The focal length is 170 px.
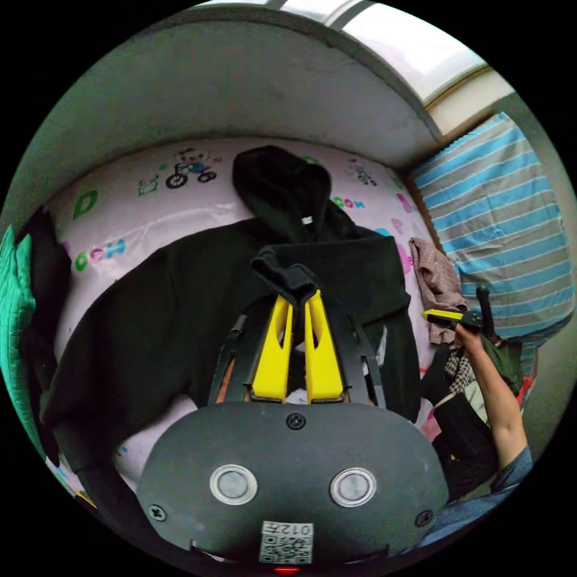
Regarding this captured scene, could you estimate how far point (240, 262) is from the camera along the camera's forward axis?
307mm

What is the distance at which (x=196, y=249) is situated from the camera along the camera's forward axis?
0.897 ft

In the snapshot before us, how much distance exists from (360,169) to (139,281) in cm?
89.1

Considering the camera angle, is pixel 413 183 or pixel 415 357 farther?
pixel 413 183

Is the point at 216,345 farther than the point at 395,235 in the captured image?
No

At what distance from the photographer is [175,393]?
0.200 meters

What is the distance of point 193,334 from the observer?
0.241 m

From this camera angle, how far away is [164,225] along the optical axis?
274mm

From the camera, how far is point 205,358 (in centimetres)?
24.1

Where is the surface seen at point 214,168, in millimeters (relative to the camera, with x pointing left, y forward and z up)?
(203, 343, 322)

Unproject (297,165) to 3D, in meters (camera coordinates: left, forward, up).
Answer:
(-0.014, 0.378, 0.339)

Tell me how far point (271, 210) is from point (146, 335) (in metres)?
0.330

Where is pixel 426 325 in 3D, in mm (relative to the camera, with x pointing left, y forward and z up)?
(-543, 548, -133)

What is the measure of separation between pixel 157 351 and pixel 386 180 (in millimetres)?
1137

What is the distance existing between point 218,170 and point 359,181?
546 millimetres

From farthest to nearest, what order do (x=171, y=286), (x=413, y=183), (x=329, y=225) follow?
1. (x=413, y=183)
2. (x=329, y=225)
3. (x=171, y=286)

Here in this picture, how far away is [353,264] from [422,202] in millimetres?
879

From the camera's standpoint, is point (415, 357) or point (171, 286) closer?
point (171, 286)

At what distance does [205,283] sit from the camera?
268 millimetres

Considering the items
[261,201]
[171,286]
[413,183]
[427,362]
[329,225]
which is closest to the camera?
[171,286]

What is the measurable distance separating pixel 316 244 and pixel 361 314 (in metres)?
0.194

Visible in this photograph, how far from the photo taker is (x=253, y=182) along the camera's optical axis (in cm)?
29.9

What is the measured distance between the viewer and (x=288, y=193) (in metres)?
0.329
